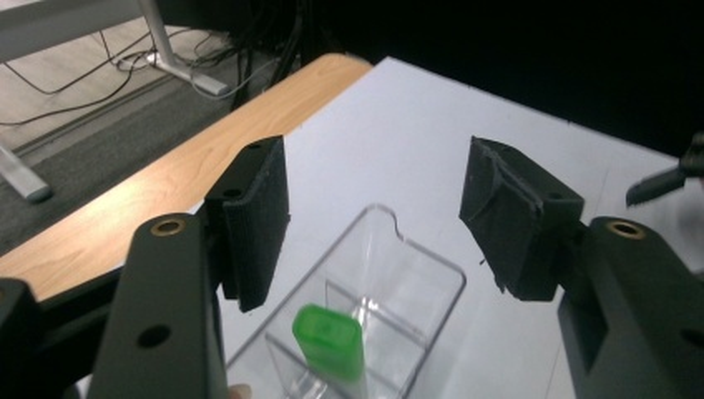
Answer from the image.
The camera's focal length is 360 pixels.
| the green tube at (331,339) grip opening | 30 mm |
